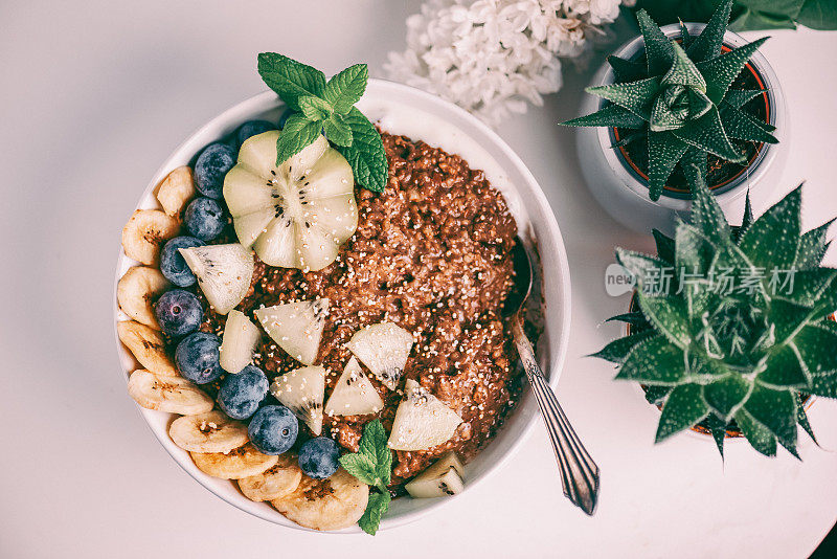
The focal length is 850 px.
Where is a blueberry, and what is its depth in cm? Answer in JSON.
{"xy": [213, 169], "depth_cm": 28.5}
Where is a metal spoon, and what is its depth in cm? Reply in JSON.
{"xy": [546, 398], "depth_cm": 28.2}
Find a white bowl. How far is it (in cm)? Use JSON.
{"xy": [497, 171], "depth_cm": 30.5}
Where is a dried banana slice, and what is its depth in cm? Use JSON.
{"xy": [325, 501], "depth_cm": 28.2}
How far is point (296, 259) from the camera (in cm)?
28.9
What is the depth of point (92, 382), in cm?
33.2
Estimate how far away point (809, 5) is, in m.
0.279
